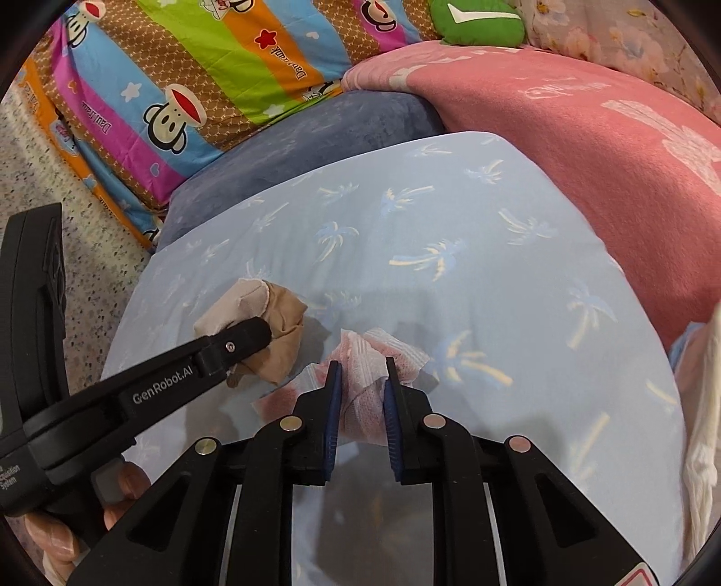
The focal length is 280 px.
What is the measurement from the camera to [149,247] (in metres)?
0.722

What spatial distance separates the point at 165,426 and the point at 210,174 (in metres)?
0.664

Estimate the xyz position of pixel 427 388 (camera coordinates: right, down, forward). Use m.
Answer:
(0.036, 0.047, 0.148)

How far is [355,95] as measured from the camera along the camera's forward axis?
639mm

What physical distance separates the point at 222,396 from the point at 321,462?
162mm

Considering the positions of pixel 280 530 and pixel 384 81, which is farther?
pixel 384 81

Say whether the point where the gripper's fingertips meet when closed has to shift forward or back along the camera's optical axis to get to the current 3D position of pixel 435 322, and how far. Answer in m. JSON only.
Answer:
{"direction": "forward", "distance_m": 0.041}

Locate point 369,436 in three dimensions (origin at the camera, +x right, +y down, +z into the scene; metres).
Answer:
(0.003, 0.062, 0.120)

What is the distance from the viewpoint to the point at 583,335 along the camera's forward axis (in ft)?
0.422

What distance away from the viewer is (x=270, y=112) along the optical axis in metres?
0.689

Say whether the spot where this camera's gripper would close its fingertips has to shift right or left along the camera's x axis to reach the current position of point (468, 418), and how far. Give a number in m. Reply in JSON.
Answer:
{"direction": "right", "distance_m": 0.055}

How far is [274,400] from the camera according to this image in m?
0.147

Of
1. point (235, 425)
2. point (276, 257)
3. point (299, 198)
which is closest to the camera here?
point (235, 425)

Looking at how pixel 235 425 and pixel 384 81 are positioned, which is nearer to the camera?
pixel 235 425

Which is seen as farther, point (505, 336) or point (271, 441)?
point (505, 336)

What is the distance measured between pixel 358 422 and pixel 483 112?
0.483 metres

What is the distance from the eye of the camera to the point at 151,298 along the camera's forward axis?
34.3 cm

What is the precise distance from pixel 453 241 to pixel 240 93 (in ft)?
2.646

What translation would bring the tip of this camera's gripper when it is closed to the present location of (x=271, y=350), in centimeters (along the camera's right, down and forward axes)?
(-5.5, -0.8, 3.0)

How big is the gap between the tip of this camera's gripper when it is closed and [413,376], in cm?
2.5

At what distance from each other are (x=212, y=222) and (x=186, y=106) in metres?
0.524

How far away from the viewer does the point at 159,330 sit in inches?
11.02

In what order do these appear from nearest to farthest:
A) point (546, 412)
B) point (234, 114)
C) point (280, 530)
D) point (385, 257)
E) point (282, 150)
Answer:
point (280, 530)
point (546, 412)
point (385, 257)
point (282, 150)
point (234, 114)

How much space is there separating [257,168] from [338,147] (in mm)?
170

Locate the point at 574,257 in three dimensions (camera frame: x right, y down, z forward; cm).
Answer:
(15.4, -3.3, 15.8)

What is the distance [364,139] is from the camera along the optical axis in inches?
20.37

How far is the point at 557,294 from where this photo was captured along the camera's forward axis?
149 mm
